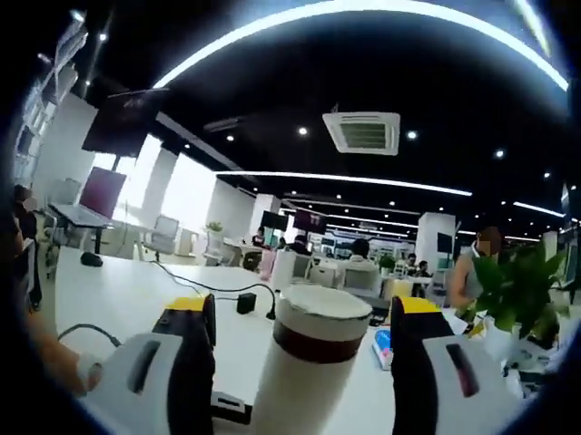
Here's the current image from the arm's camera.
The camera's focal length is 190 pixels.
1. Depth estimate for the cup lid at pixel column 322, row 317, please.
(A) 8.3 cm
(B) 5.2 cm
A
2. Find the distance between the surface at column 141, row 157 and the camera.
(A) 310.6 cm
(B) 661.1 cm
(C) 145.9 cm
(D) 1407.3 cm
A
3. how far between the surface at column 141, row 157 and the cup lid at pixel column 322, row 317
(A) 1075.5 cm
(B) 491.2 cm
B
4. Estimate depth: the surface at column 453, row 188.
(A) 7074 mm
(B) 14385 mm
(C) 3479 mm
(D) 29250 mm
C
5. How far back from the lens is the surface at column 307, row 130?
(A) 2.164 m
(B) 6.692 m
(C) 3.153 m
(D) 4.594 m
C
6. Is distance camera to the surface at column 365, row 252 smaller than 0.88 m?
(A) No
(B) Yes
A
